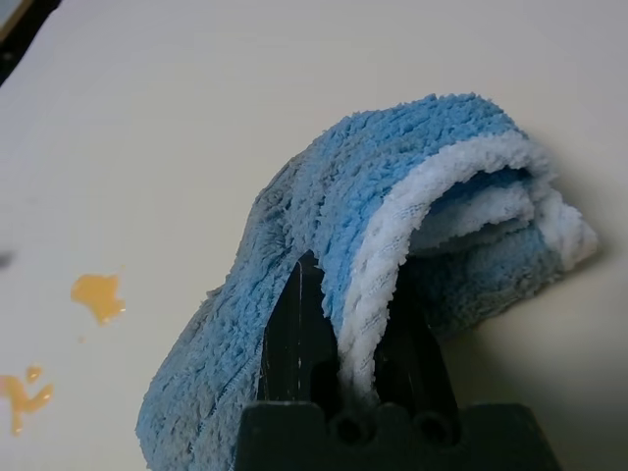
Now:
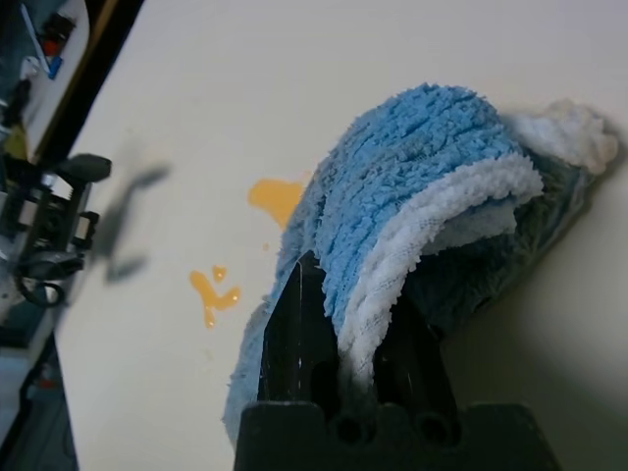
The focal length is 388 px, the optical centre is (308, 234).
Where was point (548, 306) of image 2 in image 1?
hidden
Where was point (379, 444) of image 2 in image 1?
on the gripper
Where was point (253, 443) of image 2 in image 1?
on the gripper
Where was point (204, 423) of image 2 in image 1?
out of view
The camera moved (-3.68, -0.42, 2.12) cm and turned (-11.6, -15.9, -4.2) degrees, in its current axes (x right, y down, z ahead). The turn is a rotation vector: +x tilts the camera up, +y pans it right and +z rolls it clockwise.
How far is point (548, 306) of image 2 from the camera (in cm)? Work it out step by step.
In image 1: hidden, so can't triangulate
Estimated depth: about 11.4 cm
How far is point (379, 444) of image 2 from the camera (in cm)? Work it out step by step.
In image 1: it moves with the camera, so can't triangulate
Estimated depth: about 6.0 cm
